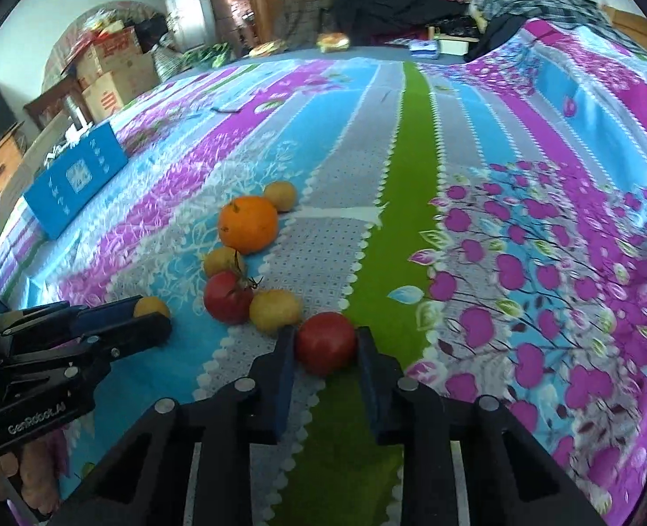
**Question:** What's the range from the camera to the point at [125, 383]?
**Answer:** About 11.9 cm from the camera.

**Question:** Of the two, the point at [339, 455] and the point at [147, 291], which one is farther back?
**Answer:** It's the point at [147, 291].

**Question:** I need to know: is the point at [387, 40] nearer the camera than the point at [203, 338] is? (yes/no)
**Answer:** No.

